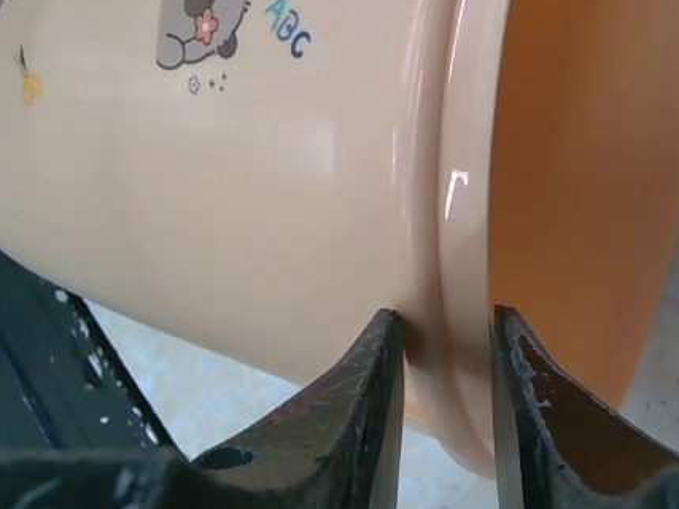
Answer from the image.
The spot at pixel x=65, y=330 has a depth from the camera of 19.7 inches.
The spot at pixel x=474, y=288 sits 5.3 inches from the camera.
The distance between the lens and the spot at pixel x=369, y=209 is 5.4 inches.
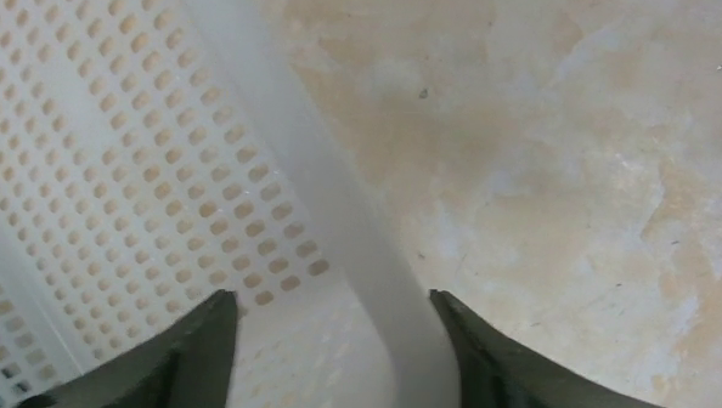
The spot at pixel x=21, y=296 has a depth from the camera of 10.8 inches.
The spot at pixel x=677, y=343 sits 7.5 inches from the camera.
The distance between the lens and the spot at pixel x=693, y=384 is 7.6 inches.
